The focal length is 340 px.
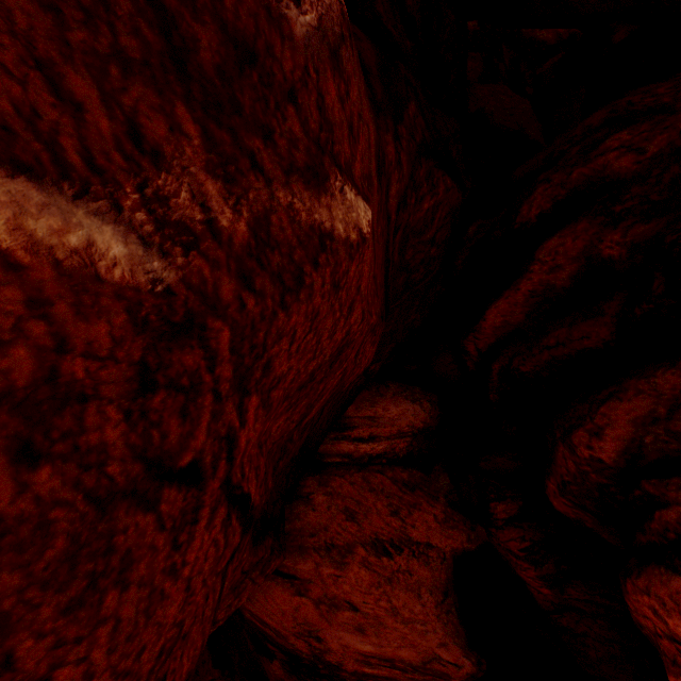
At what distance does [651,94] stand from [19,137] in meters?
7.25

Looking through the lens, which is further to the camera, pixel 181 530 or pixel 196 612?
pixel 196 612

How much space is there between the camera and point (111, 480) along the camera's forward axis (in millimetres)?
1639

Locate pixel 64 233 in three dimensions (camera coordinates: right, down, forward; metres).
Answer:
(-1.08, -0.42, 1.33)

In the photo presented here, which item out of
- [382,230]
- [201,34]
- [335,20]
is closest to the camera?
[201,34]

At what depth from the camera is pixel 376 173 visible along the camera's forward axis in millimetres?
3766

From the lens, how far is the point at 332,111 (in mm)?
2791

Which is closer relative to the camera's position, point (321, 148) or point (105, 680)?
point (105, 680)

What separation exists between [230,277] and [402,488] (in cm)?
680

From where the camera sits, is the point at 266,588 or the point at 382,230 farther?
the point at 266,588

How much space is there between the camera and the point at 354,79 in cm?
313

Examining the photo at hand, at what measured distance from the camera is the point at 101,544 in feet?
5.46

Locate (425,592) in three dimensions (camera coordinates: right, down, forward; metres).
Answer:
(1.72, 5.11, 6.92)

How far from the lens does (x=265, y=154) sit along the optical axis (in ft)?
7.29

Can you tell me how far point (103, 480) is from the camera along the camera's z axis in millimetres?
1610

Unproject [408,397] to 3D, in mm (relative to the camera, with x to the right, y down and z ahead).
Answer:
(1573, 1325, 7926)

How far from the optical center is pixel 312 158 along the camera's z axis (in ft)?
8.46

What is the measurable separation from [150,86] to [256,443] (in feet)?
8.31

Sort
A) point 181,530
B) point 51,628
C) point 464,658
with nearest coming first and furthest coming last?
point 51,628, point 181,530, point 464,658

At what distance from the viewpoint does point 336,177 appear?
278cm

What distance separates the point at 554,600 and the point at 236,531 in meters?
6.71

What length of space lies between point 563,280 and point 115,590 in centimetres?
615

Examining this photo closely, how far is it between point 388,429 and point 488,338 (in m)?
2.87
